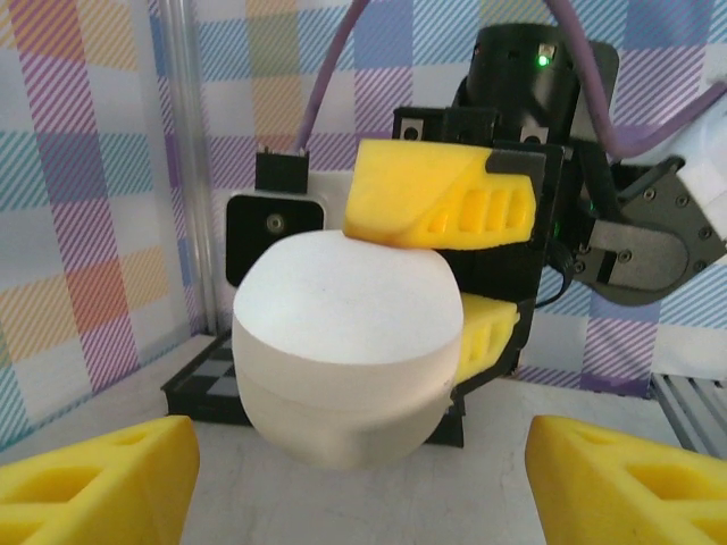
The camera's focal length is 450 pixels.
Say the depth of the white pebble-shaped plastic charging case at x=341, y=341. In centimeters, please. Around 6.6 centimeters.
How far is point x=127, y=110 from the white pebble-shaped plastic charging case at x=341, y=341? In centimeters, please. That's roughly 72.4 centimeters.
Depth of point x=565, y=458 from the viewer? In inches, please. It's roughly 2.9 inches from the lens.
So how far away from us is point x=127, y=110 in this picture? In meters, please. Depth: 0.655 meters.
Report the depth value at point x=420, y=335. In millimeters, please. The depth is 71 millimeters.
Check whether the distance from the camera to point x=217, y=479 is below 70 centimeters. Yes
